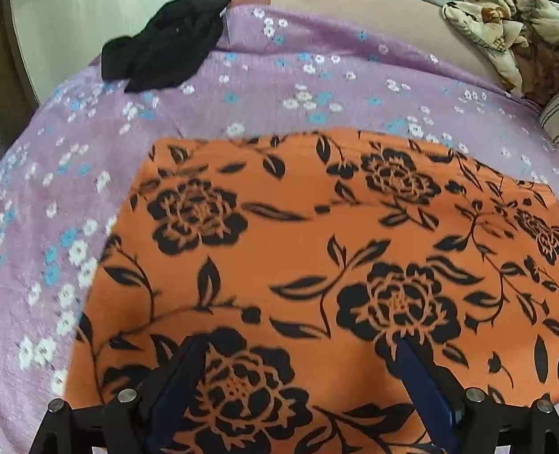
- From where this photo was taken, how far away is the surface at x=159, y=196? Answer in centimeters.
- 20 centimeters.
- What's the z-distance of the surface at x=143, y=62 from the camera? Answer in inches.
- 16 inches.
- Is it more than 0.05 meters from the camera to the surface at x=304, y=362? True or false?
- True.
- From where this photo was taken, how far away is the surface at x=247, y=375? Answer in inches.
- 5 inches.
